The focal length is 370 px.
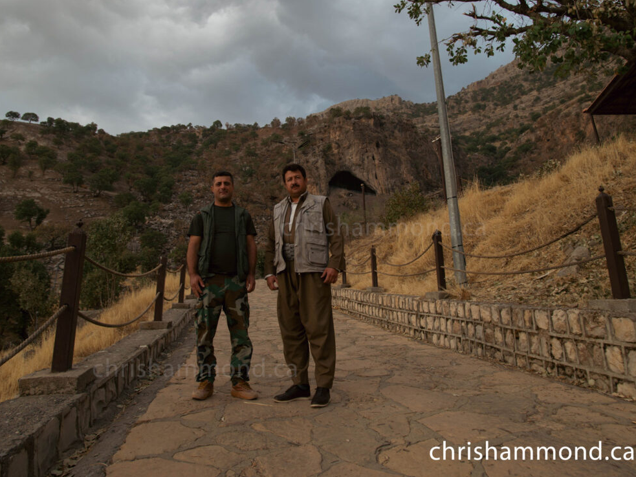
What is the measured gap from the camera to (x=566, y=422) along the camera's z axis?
223 cm

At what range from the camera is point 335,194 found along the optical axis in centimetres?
4225

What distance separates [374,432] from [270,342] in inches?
137

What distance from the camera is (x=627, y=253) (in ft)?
8.99

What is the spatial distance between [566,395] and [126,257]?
1434 centimetres

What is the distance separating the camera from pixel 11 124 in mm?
58755

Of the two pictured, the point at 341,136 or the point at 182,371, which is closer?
the point at 182,371

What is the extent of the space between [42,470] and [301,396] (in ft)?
5.32

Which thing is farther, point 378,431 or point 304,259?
point 304,259

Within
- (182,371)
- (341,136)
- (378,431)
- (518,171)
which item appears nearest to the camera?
(378,431)

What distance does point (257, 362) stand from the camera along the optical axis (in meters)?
4.28

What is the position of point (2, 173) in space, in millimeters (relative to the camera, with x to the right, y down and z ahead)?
(-38480, -7903, 45572)

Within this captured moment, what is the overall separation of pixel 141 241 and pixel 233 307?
1336 inches

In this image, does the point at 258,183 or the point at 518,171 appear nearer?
the point at 518,171

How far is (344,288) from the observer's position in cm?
962

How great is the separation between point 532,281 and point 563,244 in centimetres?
112

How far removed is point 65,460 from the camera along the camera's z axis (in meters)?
2.01

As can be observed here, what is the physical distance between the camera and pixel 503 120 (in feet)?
178

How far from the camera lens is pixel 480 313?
4193mm

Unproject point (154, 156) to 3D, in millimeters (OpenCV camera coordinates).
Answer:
(-25544, -12755, 58077)

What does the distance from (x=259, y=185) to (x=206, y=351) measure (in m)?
43.7

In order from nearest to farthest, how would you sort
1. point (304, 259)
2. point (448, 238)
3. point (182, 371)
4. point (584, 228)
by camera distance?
point (304, 259)
point (182, 371)
point (584, 228)
point (448, 238)

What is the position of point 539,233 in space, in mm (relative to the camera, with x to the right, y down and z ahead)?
(3657, -87, 6025)
